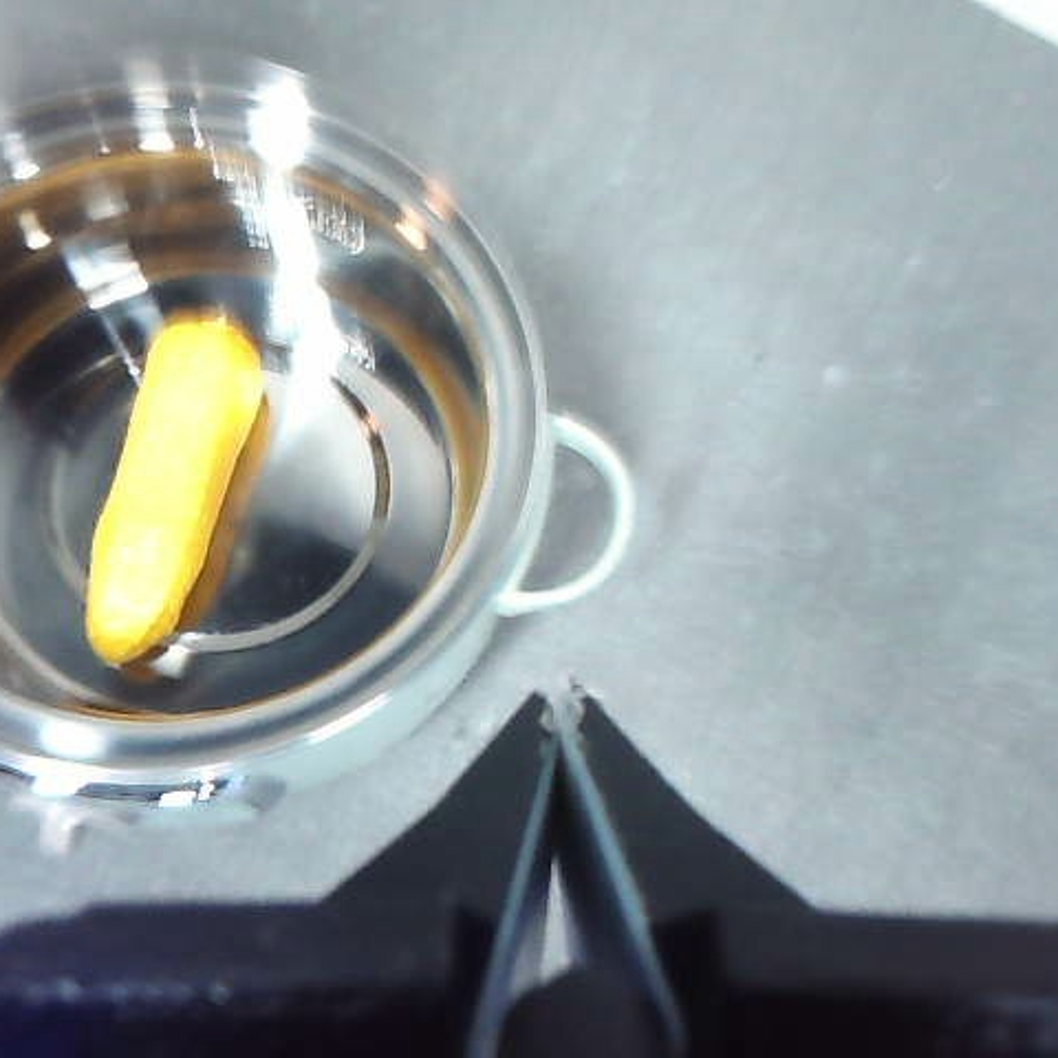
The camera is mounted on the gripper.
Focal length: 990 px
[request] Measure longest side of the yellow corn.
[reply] close to 13.4 centimeters
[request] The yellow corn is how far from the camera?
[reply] 35.4 centimeters from the camera.
